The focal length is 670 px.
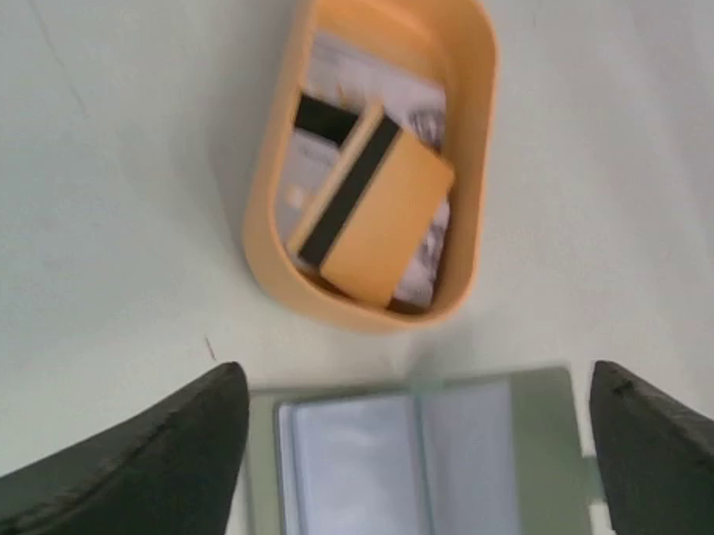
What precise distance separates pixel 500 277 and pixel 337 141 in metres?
0.123

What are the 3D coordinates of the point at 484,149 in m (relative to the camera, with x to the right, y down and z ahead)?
(0.064, -0.059, 0.333)

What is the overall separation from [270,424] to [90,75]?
165 mm

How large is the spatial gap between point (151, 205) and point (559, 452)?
0.668ft

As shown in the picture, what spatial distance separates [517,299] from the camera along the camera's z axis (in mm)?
373

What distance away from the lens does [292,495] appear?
28.6 centimetres

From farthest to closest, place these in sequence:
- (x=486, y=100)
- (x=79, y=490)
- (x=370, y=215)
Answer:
(x=486, y=100)
(x=370, y=215)
(x=79, y=490)

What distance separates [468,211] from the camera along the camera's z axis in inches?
12.85

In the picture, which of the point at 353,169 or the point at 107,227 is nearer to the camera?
the point at 107,227

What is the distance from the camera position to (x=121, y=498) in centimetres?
8.8

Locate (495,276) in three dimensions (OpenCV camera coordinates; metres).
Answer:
(0.078, 0.005, 0.370)

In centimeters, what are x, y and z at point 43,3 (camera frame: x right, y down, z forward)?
(-12.9, -10.9, 29.6)

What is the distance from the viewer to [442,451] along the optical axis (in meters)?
0.306

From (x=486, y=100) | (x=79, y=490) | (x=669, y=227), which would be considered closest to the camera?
(x=79, y=490)

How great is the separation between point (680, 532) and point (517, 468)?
0.201 meters

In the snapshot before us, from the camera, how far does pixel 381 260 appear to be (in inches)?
12.10

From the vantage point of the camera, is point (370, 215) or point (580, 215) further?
point (580, 215)

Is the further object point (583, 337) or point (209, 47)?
point (583, 337)

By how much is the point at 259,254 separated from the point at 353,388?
0.079 metres

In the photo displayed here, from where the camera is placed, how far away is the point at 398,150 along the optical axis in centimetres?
32.2

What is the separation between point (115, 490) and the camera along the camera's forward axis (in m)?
0.087

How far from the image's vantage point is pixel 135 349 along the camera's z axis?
27.6 cm

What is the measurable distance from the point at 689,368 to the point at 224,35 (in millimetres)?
348
